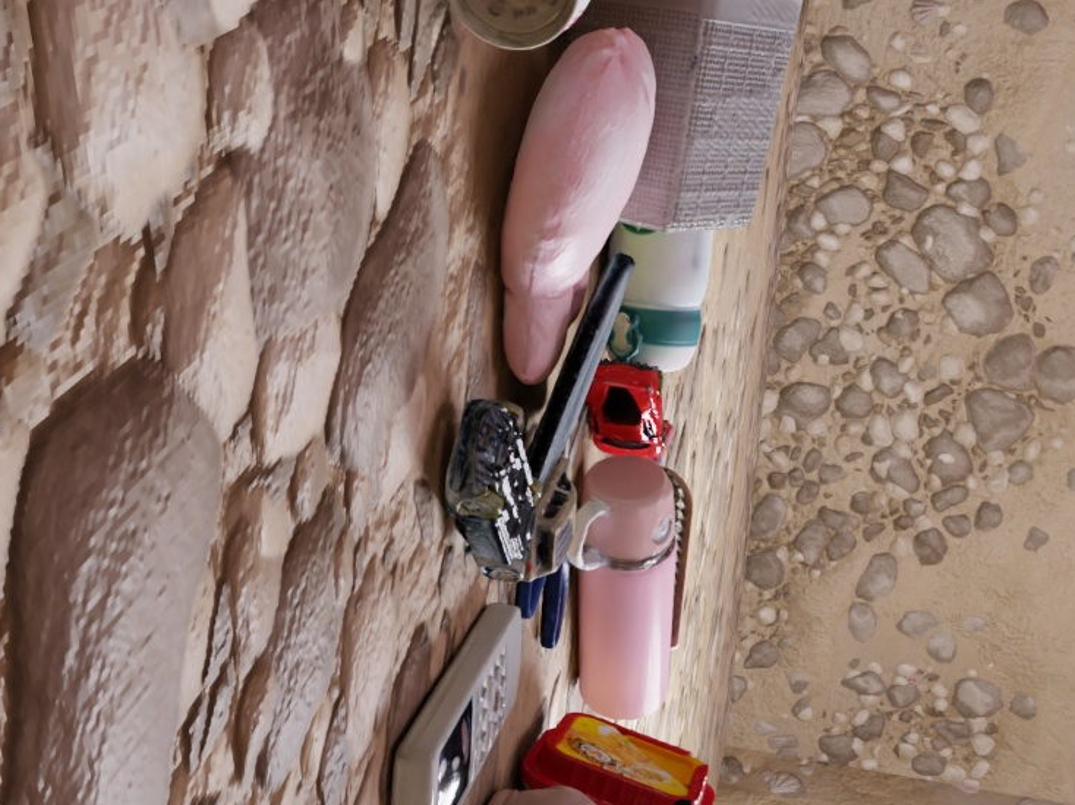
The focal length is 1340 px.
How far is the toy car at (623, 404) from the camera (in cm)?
85.7
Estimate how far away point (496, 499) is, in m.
0.557
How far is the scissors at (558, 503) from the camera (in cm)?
77.8
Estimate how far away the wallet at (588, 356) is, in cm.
66.9
